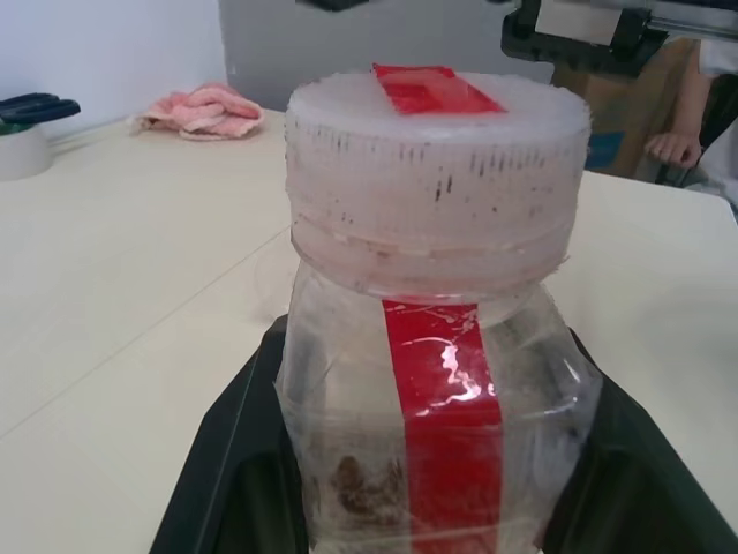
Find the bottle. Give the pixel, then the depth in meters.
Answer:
[439, 382], 0.058 meters

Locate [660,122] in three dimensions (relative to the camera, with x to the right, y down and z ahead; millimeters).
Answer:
(587, -319, 923)

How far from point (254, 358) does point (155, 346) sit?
263 millimetres

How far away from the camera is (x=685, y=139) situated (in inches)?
35.81

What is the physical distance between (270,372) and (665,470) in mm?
55

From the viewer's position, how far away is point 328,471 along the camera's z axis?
6.1 centimetres

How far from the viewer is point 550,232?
0.060m

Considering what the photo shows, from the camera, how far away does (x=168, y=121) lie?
68.1cm

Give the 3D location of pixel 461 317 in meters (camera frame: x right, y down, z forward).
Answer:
(0.012, 0.005, 0.061)

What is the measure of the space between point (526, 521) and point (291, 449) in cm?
3.4

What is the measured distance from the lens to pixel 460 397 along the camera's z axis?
0.188 feet

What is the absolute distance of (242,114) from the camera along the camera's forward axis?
27.58 inches

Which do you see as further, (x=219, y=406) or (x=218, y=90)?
(x=218, y=90)

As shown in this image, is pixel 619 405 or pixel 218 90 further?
pixel 218 90

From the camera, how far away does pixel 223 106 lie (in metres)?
0.684

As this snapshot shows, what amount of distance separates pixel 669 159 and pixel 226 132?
0.853m

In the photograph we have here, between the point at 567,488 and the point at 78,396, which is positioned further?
the point at 78,396

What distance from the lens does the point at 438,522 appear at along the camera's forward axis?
0.061 metres
